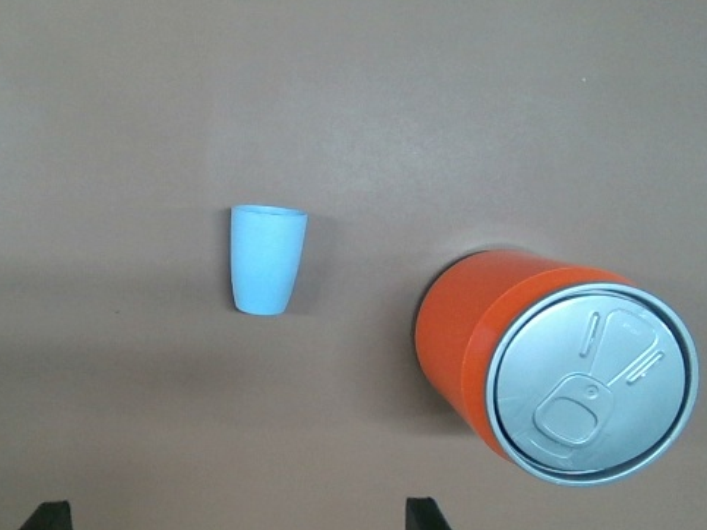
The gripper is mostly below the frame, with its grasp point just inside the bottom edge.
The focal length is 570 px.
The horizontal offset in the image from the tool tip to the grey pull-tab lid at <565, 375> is 0.234m to the right.
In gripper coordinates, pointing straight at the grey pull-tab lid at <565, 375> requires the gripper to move down.
